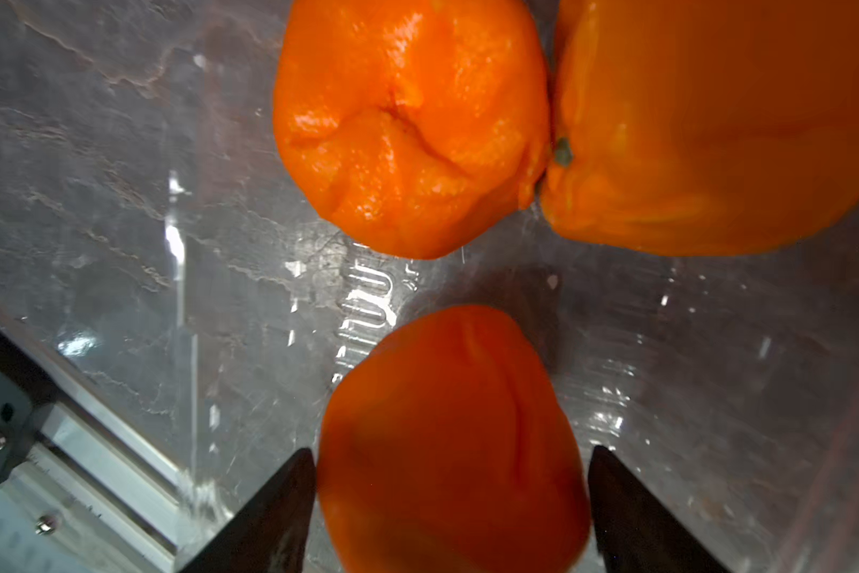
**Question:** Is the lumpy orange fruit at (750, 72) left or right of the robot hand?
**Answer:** Right.

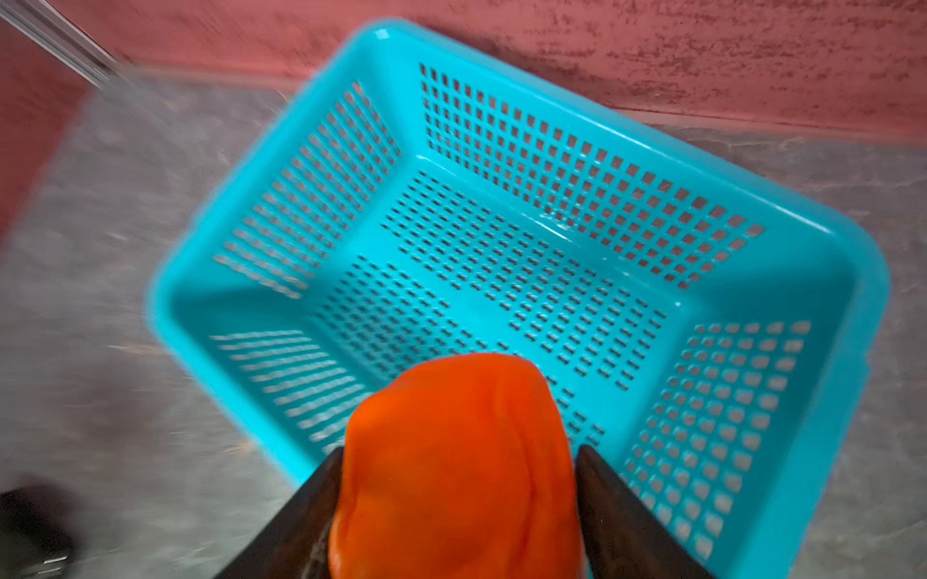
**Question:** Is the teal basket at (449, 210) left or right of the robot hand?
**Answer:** Left.

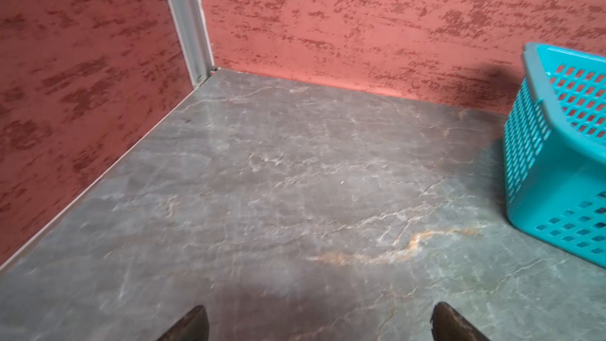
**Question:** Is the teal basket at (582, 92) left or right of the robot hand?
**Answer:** Right.

